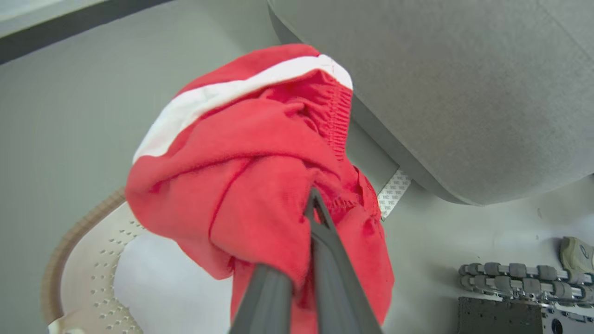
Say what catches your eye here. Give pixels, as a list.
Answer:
- shoe (576, 252)
- red clothing (242, 176)

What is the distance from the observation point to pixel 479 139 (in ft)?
0.966

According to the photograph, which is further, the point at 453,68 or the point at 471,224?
the point at 471,224

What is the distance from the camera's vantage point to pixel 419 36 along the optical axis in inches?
10.64

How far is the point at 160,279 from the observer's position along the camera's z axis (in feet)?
0.899

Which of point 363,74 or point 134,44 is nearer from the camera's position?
point 363,74

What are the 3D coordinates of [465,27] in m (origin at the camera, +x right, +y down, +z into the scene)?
(0.190, -0.171, 0.243)

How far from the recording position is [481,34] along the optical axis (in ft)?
0.787

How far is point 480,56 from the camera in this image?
249 mm

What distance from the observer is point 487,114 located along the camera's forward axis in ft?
0.892

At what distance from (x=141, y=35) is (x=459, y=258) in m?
0.822

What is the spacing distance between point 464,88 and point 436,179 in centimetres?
16.1

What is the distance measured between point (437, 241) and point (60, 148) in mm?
723

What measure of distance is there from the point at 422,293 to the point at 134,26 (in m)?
0.797

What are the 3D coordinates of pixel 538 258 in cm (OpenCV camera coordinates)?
(62.2, 21.0, 54.5)

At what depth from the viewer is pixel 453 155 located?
331 mm

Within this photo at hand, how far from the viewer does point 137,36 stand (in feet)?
1.451

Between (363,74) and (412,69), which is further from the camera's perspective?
(363,74)
